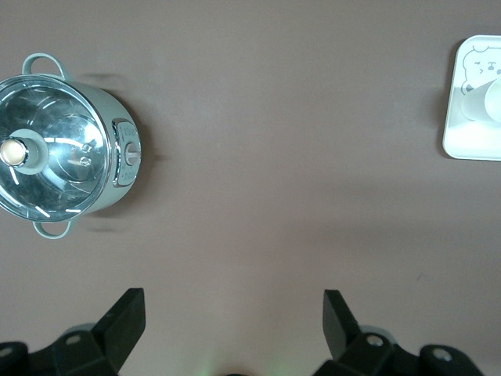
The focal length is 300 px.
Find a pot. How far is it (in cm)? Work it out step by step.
Location: (70, 145)
Endpoints: (10, 212), (98, 88)
Apparent span = √((98 − 10)² + (212 − 88)²) = 152 px
Physical span ≈ 26.3 cm
Distance = focal length × physical span ÷ apparent span = 300 × 26.3 ÷ 152 = 51.9 cm
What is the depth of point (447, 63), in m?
0.56
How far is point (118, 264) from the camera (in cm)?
66.2
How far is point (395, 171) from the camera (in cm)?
59.5
